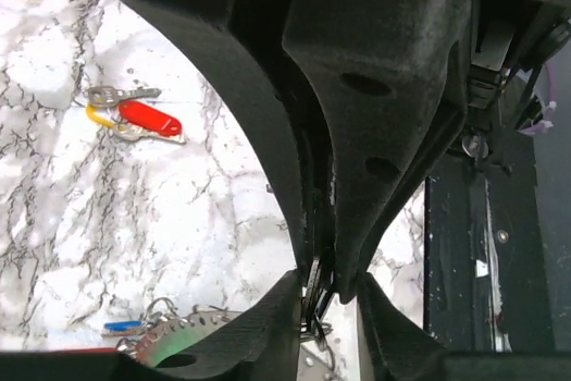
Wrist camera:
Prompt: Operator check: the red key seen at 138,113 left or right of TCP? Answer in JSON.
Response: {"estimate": "left"}

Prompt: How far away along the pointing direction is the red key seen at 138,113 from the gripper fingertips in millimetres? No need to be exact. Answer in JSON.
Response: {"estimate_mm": 202}

